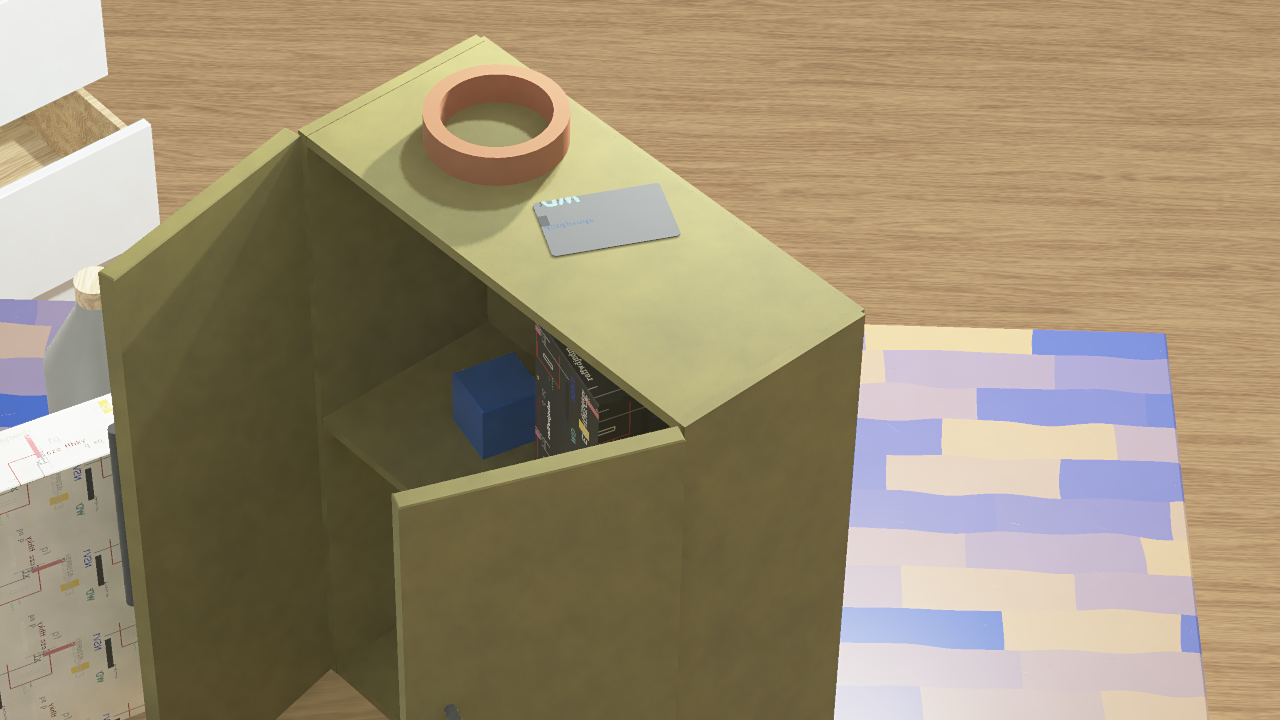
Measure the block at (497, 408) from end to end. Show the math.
Real span ≈ 6.4 cm
Edges: (481, 363), (512, 448)
Apparent span = √((512 − 481)² + (448 − 363)²) = 90 px
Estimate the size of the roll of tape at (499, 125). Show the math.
Real span ≈ 9.6 cm
Edges: (423, 125), (569, 125)
Apparent span = 569 − 423 = 146 px
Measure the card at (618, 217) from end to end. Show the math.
Real span ≈ 8.6 cm
Edges: (542, 230), (670, 209)
Apparent span = √((670 − 542)² + (230 − 209)²) = 130 px
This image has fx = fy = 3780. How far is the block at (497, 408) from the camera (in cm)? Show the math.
Distance = focal length × real span / apparent span = 3780 × 6.4 / 90 = 268.8 cm
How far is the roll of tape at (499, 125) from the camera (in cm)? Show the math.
Distance = focal length × real span / apparent span = 3780 × 9.6 / 146 = 248.5 cm
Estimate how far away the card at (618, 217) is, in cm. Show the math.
Distance = focal length × real span / apparent span = 3780 × 8.6 / 130 = 250.1 cm
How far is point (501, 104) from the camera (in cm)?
253.9
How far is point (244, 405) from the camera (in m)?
2.601
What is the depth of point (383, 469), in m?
2.653
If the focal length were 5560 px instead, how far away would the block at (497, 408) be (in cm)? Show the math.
Distance = focal length × real span / apparent span = 5560 × 6.4 / 90 = 395.4 cm
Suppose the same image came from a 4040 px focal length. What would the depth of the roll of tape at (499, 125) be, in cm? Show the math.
Distance = focal length × real span / apparent span = 4040 × 9.6 / 146 = 265.6 cm
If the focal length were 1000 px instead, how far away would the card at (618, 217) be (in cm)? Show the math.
Distance = focal length × real span / apparent span = 1000 × 8.6 / 130 = 66.2 cm
